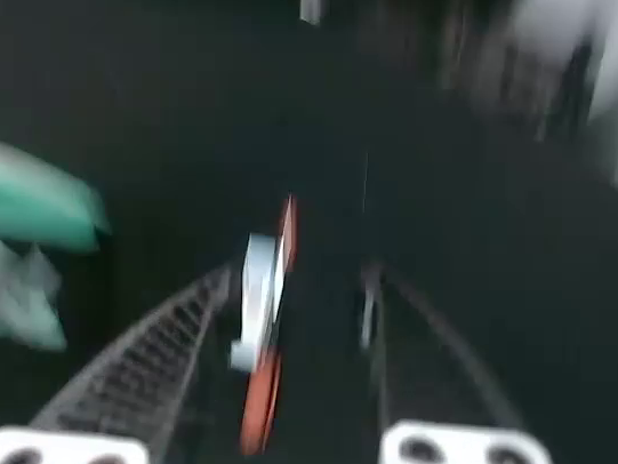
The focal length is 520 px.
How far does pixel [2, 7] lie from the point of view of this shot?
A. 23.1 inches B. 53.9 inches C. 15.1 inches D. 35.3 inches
C. 15.1 inches

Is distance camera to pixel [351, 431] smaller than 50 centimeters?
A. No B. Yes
B. Yes

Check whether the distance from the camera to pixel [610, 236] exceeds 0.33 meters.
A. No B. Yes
B. Yes

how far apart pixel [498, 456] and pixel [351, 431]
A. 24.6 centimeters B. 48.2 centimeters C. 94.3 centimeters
A. 24.6 centimeters

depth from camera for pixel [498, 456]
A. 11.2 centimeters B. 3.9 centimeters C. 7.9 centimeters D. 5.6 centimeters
C. 7.9 centimeters

